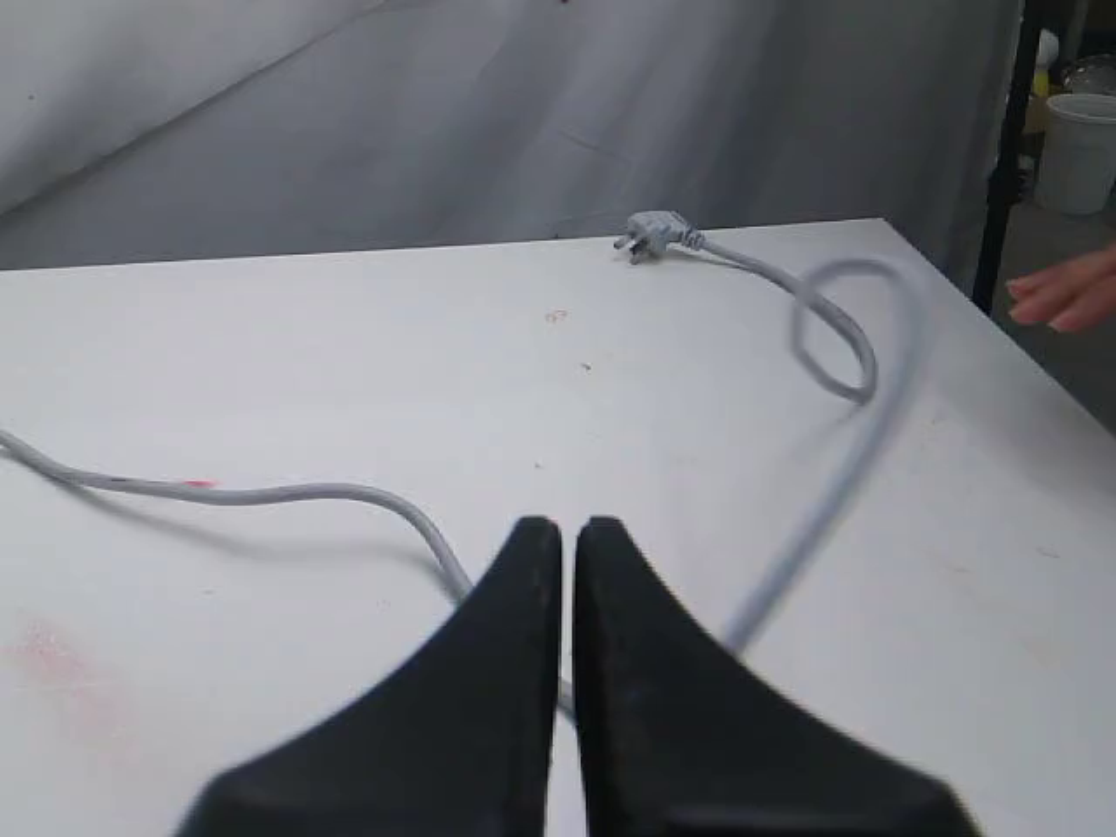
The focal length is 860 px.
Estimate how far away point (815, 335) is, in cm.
54.1
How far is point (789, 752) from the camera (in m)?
0.062
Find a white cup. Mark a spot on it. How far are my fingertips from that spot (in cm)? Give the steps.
Where the fingertips would meet: pixel (567, 622), depth ≈ 12.0 cm
White cup: pixel (1081, 154), depth ≈ 233.1 cm
Ahead = object depth - fingertip depth = 233.1 - 12.0 = 221.1 cm
Right of the fingertips ≈ 141.1 cm
Down from the fingertips ≈ -64.2 cm
Straight-line distance = √(ahead² + right² + down²) = √(221.1² + 141.1² + (-64.2)²) = 270.0 cm
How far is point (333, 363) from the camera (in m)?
0.532
